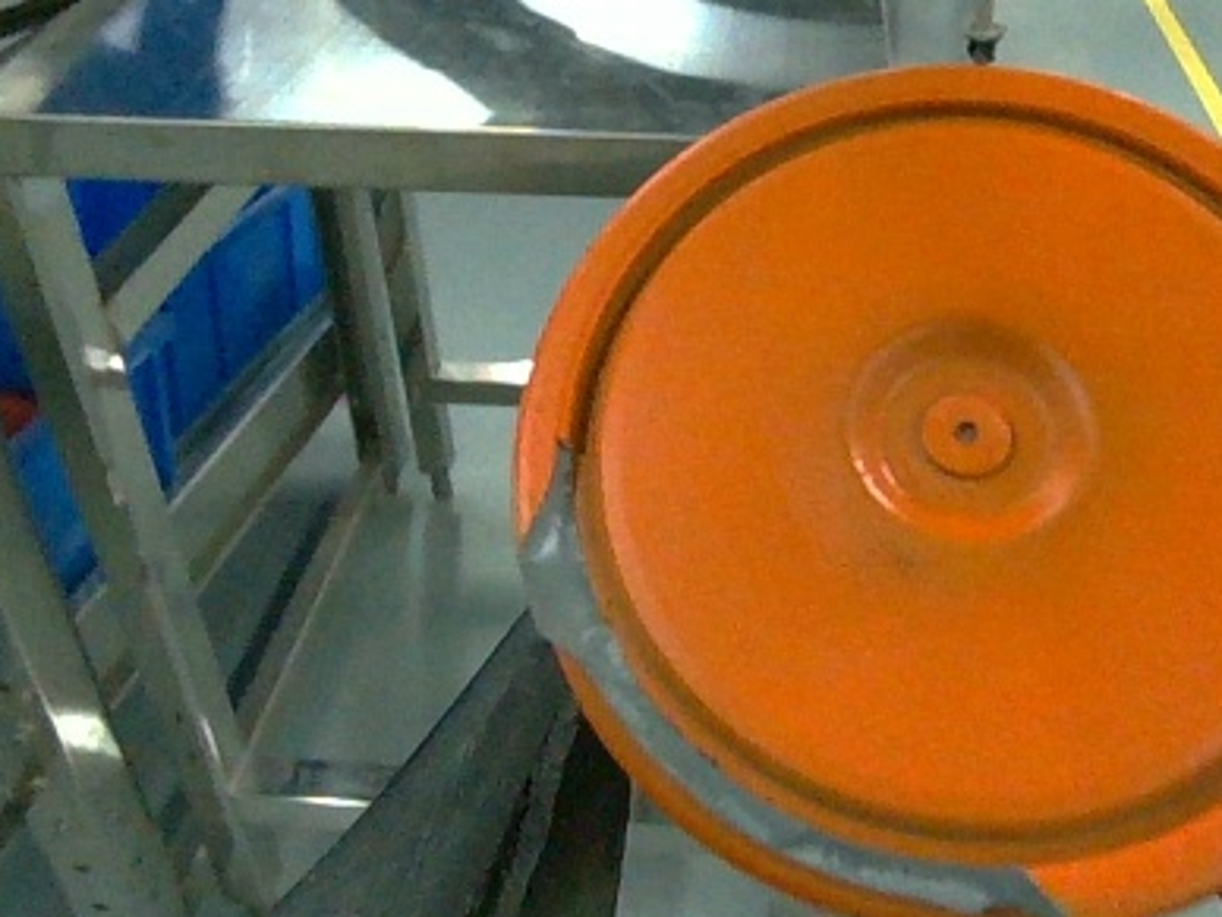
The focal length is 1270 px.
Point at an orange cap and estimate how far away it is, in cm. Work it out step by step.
Pixel: (999, 439)
Edges: (859, 848), (1124, 99)
Size in pixels = sqrt((1124 - 859)^2 + (848 - 99)^2) = 794 px
Physical size ≈ 4.1 cm
Depth = focal length * physical size / size in pixels = 1270 * 4.1 / 794 = 6.6 cm
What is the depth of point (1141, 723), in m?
0.064
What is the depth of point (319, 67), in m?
0.761
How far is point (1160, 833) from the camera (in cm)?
6.2
